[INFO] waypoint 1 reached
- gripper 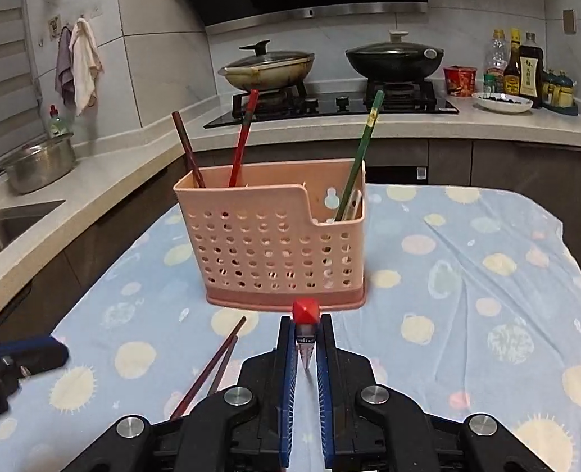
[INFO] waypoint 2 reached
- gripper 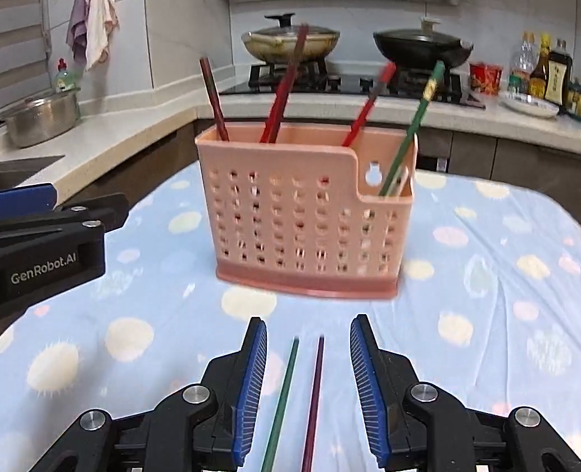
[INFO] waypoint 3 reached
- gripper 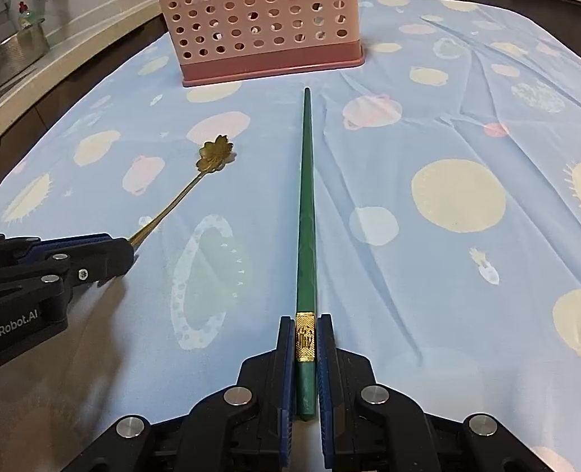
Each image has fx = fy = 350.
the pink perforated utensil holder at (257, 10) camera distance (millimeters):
261
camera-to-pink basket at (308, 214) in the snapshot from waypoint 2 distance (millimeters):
288
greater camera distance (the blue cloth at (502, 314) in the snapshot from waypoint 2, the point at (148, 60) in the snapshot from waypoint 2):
point at (148, 60) in the snapshot from waypoint 2
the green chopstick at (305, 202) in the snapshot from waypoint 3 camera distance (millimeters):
174
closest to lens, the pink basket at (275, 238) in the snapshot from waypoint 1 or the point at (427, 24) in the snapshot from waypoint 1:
pink basket at (275, 238) in the snapshot from waypoint 1
